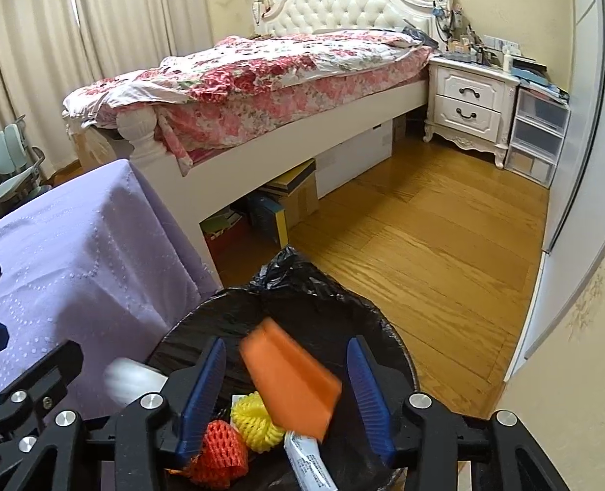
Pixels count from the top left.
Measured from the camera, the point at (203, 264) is 51.9 cm away.
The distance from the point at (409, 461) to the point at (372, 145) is 148.4 cm.
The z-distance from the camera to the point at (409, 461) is 5.7 cm.
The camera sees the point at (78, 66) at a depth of 178.3 cm.
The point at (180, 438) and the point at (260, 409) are 24.2 cm apart.
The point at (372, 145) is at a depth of 140.1 cm.
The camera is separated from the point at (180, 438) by 5.8 cm.
